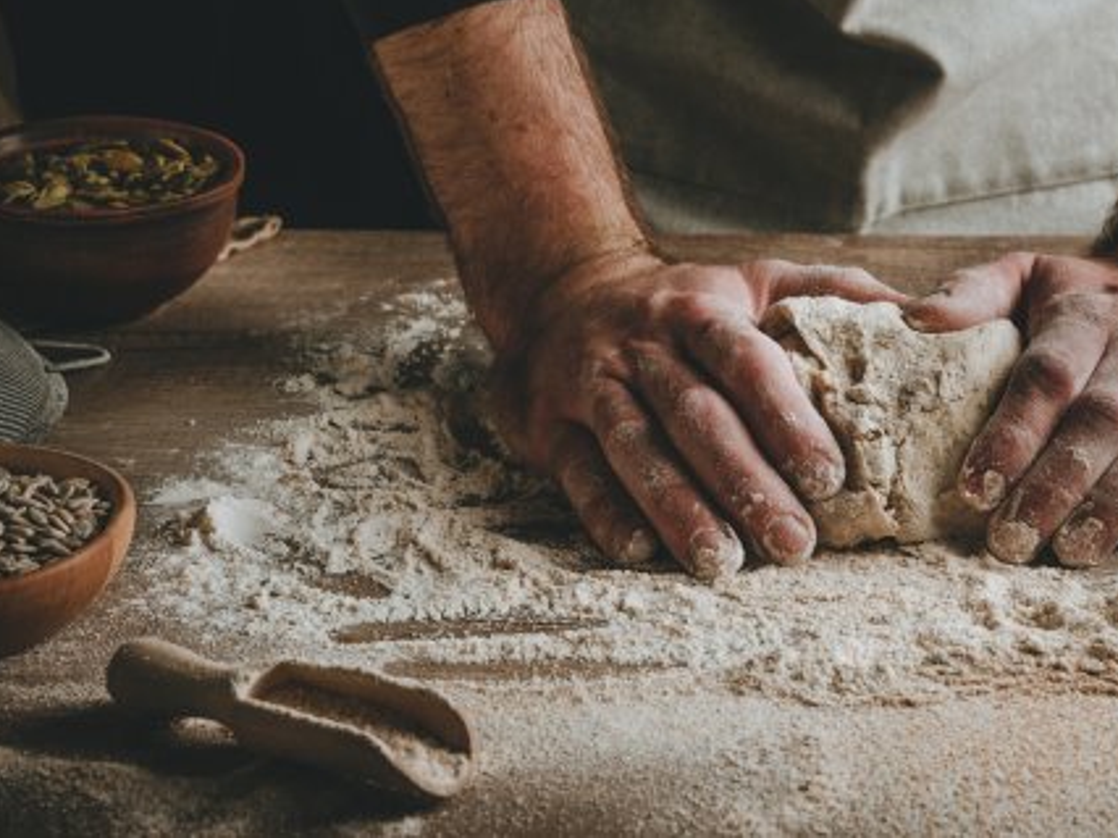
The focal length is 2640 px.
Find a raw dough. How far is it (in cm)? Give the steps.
Location: (893, 413)
Opposite edges: (864, 306), (930, 537)
Apparent span = sqrt((930 - 864)^2 + (537 - 306)^2) = 240 px
Physical span: about 8.5 cm
Distance from the camera = focal length * physical span / apparent span = 2640 * 8.5 / 240 = 93.5 cm
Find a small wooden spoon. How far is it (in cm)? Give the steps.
Location: (308, 715)
Opposite edges: (108, 665), (473, 755)
Apparent span = sqrt((473 - 108)^2 + (755 - 665)^2) = 376 px
Physical span: about 11.5 cm
Distance from the camera = focal length * physical span / apparent span = 2640 * 11.5 / 376 = 80.7 cm
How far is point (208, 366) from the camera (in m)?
1.056
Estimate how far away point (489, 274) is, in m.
1.031
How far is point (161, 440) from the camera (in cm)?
99.3
